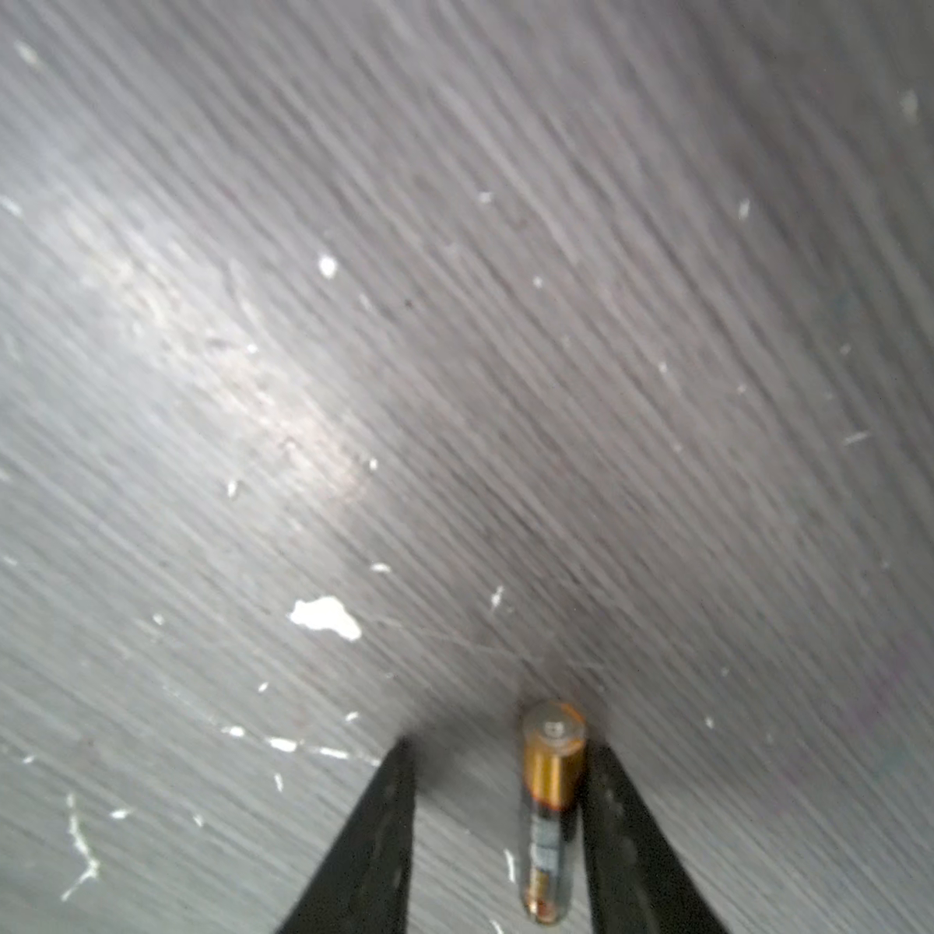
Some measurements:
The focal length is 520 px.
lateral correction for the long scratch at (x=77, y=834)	left
